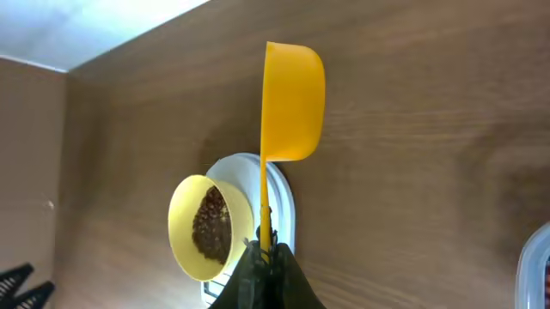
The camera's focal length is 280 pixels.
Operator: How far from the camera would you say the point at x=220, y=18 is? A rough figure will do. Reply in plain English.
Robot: Relative to the camera, the point at x=220, y=18 sits at a depth of 0.45 metres.
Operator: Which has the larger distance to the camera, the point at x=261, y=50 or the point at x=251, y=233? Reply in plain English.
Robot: Comparing the point at x=251, y=233 and the point at x=261, y=50, the more distant object is the point at x=261, y=50.
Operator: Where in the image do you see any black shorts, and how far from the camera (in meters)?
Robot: This photo doesn't show any black shorts.
